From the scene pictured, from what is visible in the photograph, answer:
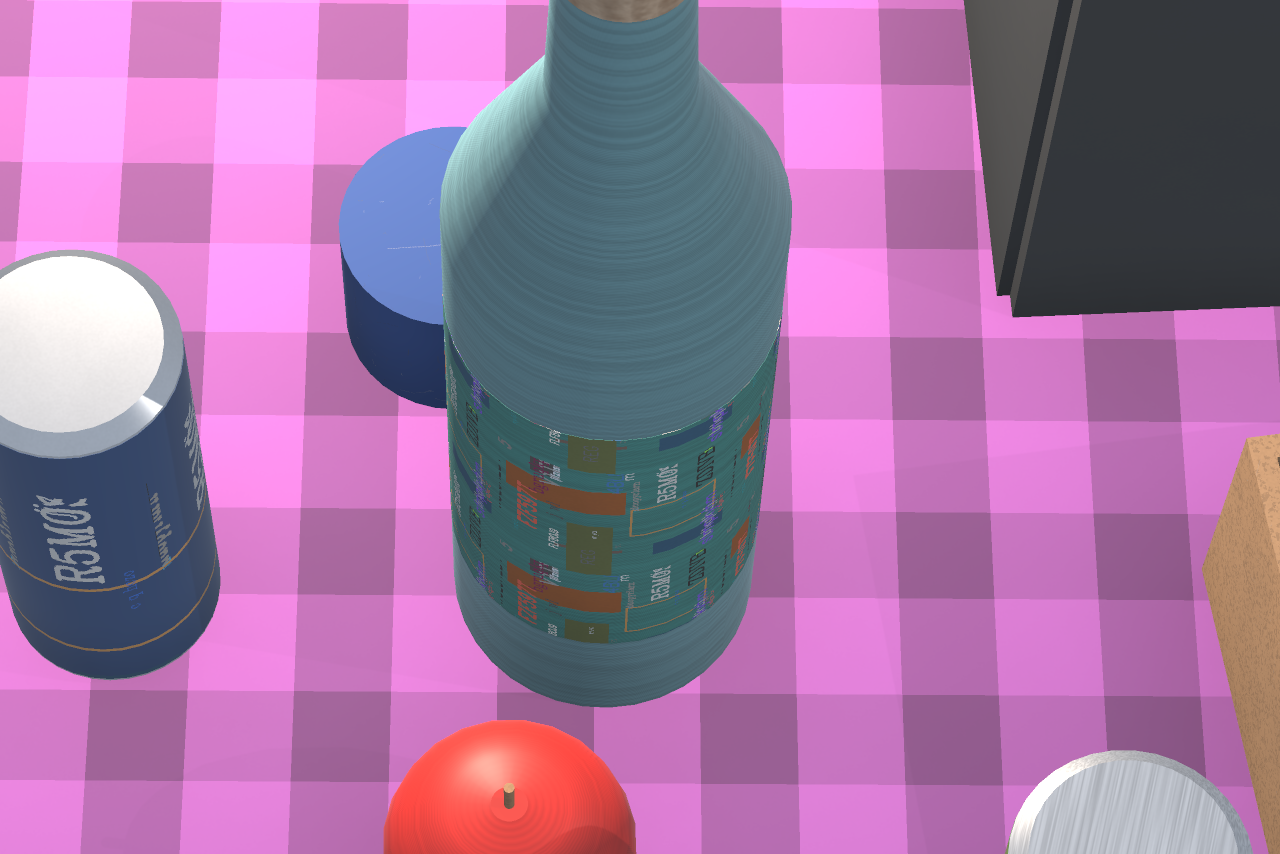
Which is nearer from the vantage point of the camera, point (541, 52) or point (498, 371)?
point (498, 371)

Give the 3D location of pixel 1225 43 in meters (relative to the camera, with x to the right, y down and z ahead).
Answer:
(0.138, -0.090, 0.978)

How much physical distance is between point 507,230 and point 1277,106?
0.762ft

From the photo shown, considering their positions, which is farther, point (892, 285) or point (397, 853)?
point (892, 285)

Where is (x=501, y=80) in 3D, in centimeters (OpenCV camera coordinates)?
(-3.8, -9.4, 112.4)

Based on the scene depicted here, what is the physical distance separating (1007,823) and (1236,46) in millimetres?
201

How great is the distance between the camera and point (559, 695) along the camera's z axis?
1.04 meters

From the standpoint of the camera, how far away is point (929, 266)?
43.35 inches

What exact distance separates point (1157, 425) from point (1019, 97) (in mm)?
100

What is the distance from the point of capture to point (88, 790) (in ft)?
3.37

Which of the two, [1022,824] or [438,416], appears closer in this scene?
[1022,824]

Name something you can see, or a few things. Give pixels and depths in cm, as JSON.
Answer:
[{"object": "can", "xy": [100, 468], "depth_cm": 93.3}]

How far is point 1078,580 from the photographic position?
1061 millimetres

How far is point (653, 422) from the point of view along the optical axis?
2.960 feet

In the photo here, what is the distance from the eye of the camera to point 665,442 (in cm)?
91.3

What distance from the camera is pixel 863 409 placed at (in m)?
1.08

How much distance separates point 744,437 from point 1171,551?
171mm

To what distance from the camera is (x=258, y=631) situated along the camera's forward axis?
1.05m
